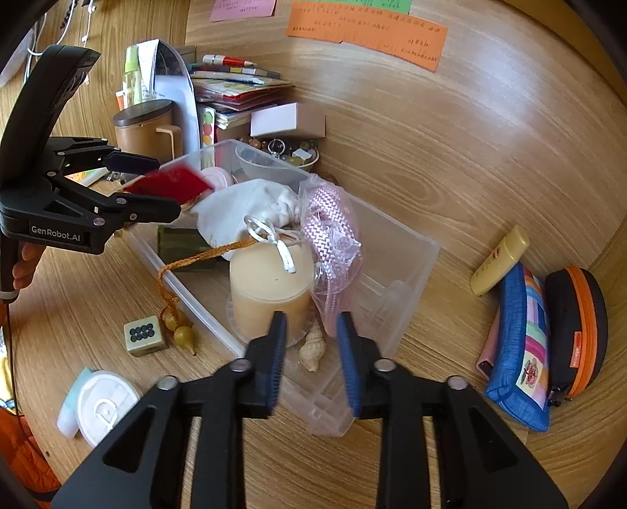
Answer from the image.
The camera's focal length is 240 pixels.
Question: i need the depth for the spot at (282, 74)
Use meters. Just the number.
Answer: 0.273

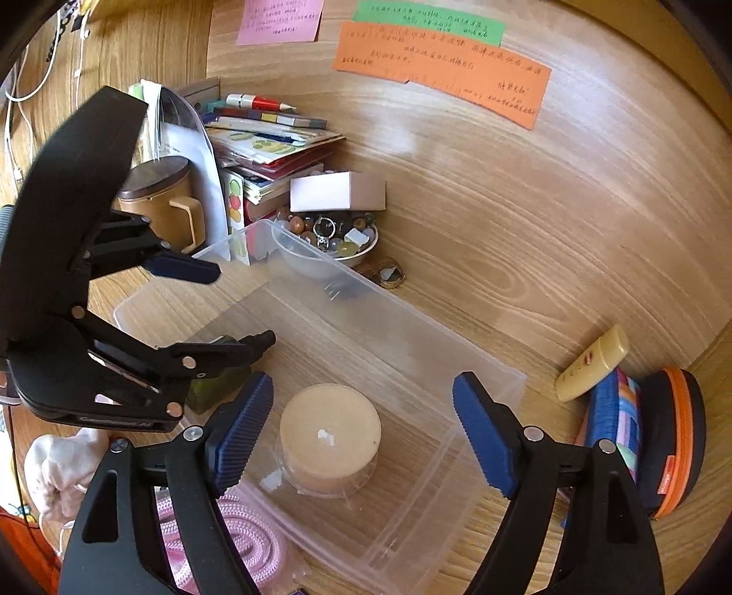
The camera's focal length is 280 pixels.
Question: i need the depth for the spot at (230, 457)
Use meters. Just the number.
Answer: 0.068

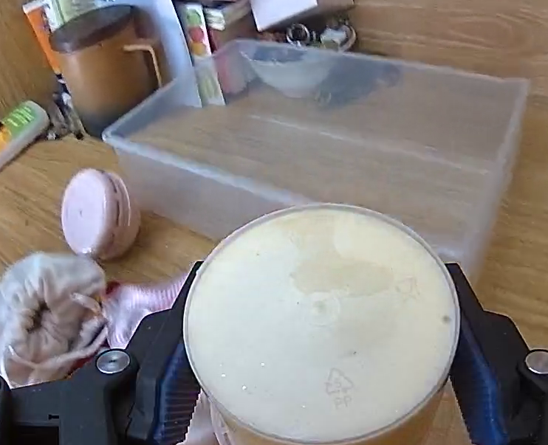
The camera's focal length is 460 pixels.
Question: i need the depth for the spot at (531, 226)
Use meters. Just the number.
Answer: 0.273

